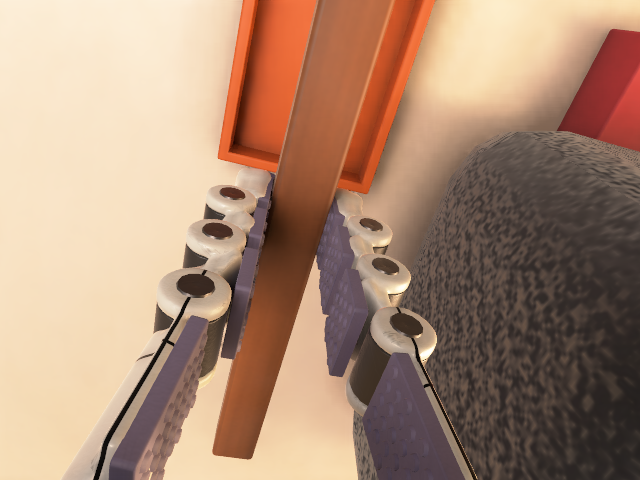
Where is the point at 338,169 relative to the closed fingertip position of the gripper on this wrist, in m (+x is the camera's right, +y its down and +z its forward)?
(0.014, -0.019, -0.009)

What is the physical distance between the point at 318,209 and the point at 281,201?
1.3 cm

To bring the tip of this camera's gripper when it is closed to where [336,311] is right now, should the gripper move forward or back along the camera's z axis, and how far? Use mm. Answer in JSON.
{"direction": "back", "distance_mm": 35}

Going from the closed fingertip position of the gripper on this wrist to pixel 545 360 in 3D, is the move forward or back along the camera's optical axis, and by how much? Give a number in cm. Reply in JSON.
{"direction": "forward", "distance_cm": 4.2}

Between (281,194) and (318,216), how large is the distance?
0.048 ft

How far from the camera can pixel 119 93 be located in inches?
13.15

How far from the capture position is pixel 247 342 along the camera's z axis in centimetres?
17.7

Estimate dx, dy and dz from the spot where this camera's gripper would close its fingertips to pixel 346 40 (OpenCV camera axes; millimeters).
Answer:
(16, -52, -28)

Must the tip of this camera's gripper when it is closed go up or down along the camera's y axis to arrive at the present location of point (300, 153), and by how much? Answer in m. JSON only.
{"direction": "up", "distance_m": 0.024}

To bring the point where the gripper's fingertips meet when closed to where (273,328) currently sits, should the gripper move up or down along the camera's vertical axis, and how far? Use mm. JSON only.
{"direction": "down", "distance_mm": 38}

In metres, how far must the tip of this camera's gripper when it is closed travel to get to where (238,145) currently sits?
0.217

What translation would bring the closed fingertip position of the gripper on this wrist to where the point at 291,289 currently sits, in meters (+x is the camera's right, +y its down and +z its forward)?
(-0.002, 0.022, 0.015)

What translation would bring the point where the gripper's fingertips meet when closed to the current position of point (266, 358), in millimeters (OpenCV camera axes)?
(-14, 52, 32)

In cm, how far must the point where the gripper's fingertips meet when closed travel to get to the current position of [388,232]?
3.2

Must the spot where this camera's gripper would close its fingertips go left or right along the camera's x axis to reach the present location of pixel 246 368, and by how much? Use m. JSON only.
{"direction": "left", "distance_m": 0.022}

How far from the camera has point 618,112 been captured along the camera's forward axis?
30.6 centimetres

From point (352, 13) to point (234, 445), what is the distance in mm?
190

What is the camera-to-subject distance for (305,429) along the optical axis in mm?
531

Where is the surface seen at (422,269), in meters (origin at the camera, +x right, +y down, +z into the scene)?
(0.079, 0.023, 0.341)

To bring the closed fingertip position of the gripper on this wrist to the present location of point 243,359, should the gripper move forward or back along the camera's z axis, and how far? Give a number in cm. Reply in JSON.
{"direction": "forward", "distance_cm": 3.2}
